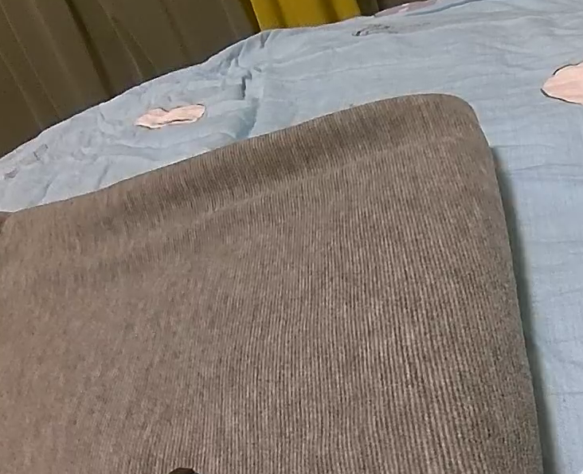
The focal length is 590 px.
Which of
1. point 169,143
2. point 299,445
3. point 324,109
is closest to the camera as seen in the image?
point 299,445

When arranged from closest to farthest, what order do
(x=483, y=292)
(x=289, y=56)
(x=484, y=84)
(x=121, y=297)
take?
(x=483, y=292) → (x=121, y=297) → (x=484, y=84) → (x=289, y=56)

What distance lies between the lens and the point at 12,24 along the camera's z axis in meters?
1.318

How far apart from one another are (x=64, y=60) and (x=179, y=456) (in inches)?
56.35

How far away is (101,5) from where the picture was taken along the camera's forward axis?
1281 millimetres

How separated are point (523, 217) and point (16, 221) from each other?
0.814ft

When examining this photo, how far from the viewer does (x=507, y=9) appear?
44.5 centimetres

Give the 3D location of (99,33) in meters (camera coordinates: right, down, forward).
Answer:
(-0.468, -0.496, 1.320)

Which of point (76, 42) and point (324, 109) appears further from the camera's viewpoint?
point (76, 42)

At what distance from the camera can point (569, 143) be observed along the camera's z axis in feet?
0.820

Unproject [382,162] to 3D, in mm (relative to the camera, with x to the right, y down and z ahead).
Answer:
(34, -29, 226)

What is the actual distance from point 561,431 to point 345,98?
0.909ft

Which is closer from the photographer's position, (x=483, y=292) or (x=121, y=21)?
(x=483, y=292)

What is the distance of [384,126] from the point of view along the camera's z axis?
0.237 metres

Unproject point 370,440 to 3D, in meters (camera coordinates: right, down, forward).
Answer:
(0.017, 0.046, 0.127)

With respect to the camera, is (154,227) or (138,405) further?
(154,227)

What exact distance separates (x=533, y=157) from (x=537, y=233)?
56mm

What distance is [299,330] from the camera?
17.2 cm

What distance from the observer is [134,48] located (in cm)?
133.1

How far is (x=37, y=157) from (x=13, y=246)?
33.2 centimetres

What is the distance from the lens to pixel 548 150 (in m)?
0.251

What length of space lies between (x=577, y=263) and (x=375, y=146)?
0.091 m

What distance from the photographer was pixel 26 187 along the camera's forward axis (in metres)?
0.510
